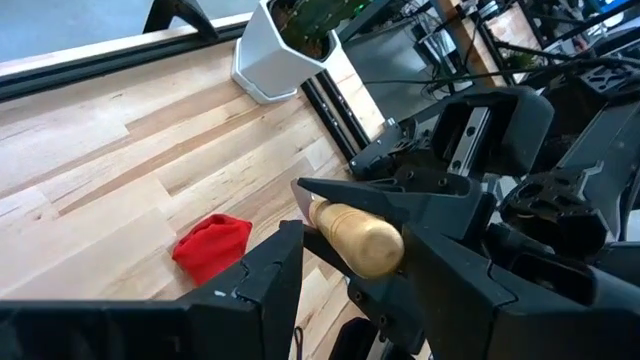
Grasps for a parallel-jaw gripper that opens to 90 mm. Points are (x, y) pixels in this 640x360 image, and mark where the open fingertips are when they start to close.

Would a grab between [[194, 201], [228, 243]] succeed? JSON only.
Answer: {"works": false, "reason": "finger_hits_object"}

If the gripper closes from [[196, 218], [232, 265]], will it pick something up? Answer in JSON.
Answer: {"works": true}

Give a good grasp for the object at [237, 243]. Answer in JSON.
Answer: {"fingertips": [[196, 221], [232, 263]]}

